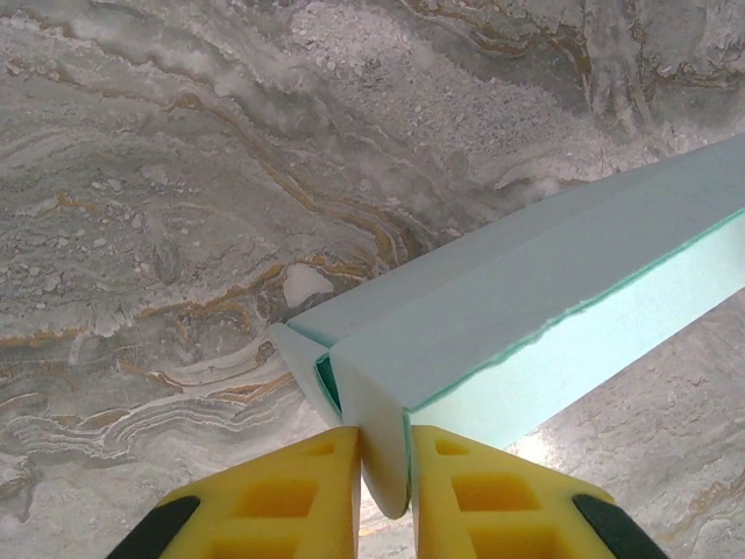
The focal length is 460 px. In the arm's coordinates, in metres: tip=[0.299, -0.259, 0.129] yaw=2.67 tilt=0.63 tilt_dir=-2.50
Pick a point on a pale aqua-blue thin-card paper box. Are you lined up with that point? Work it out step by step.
Pale aqua-blue thin-card paper box: at (524, 313)
Where the gripper would land if lowered vertically: (381, 449)
Gap right in the image ≈ 0.034 m
Gap up in the image ≈ 0.028 m
Image right, in the arm's axes = (cos(yaw), sin(yaw)) = (cos(2.67), sin(2.67)) = (-0.891, 0.454)
Image up, in the arm's axes = (-sin(yaw), cos(yaw)) = (-0.454, -0.891)
Move = gap right × image right + gap up × image up = 0.034 × (-0.891, 0.454) + 0.028 × (-0.454, -0.891) = (-0.043, -0.010) m
New position = tip + move = (0.299, -0.259) + (-0.043, -0.010) = (0.256, -0.269) m
Distance to move = √((-0.043)² + (-0.010)²) = 0.044 m
Lined up (within 0.02 m)? 0.044 ≥ 0.02, so no
